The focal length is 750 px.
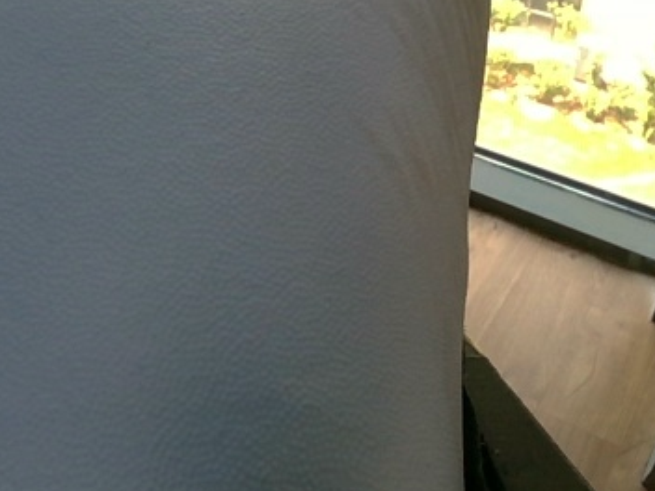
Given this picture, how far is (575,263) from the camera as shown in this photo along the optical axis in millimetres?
1066

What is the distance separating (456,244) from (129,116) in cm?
3.5

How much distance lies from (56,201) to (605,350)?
0.988m

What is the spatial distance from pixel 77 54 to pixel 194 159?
1.4cm

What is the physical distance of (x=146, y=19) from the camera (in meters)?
0.063

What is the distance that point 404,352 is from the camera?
6.8 cm

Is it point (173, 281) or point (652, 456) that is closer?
point (173, 281)

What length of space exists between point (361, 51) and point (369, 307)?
23mm

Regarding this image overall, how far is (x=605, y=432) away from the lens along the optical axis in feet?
2.879

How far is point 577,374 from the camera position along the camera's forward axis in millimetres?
936

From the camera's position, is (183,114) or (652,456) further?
(652,456)

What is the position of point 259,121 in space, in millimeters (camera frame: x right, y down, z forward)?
(-6, -11, 63)

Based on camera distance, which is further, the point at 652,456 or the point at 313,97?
the point at 652,456

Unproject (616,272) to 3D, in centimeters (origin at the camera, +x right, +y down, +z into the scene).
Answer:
(41.5, 3.8, 105.6)

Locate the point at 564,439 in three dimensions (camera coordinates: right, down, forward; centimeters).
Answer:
(27.6, 22.5, 86.9)

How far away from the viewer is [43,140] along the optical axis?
6.3 cm

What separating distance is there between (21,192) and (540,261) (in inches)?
41.78

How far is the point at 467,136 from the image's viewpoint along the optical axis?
0.079 metres

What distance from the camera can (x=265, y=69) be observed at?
0.209 feet

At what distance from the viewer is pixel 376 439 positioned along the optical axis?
0.065 meters

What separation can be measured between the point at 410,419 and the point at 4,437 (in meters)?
0.034
